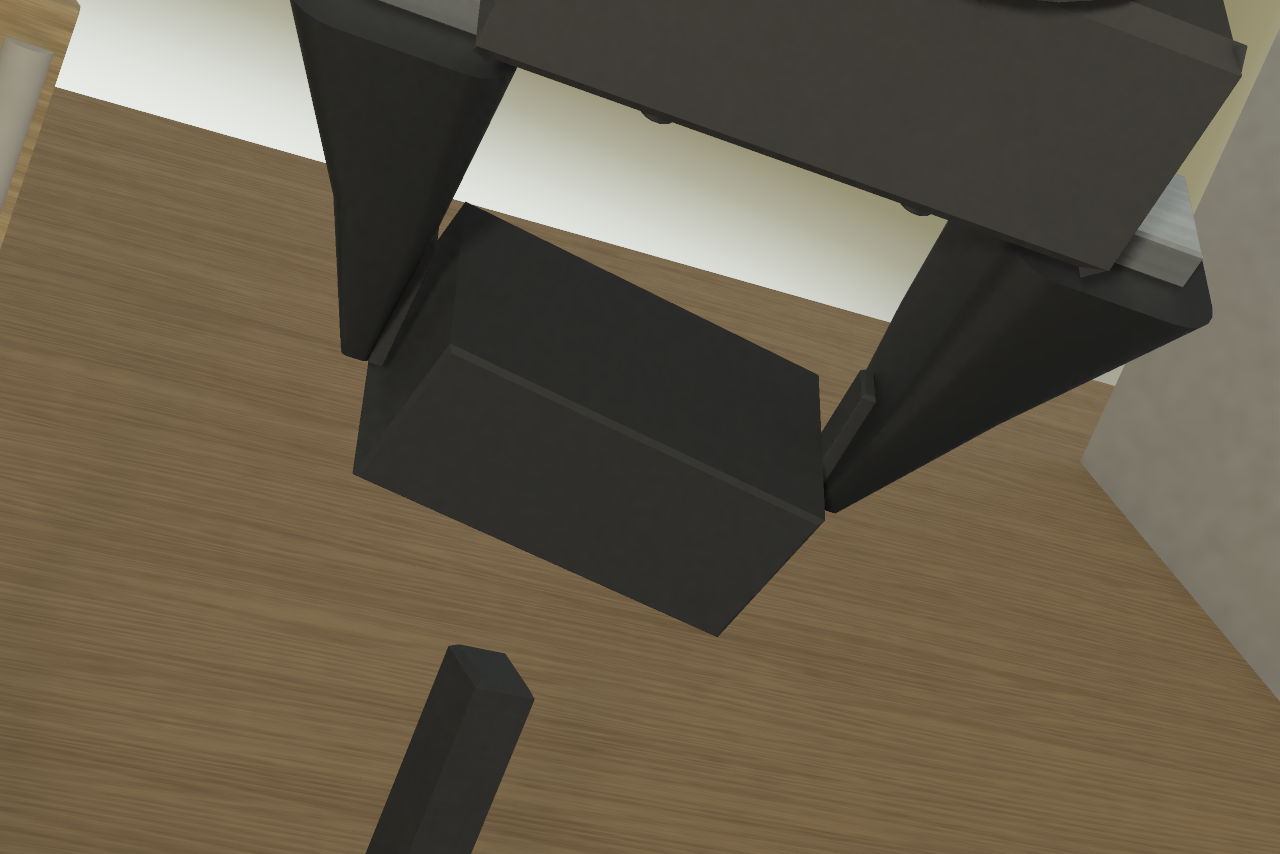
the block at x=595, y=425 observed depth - 0.4 m
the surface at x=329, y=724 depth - 2.9 m
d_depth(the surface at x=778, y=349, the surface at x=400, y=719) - 2.2 m
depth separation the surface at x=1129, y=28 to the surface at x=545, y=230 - 5.0 m
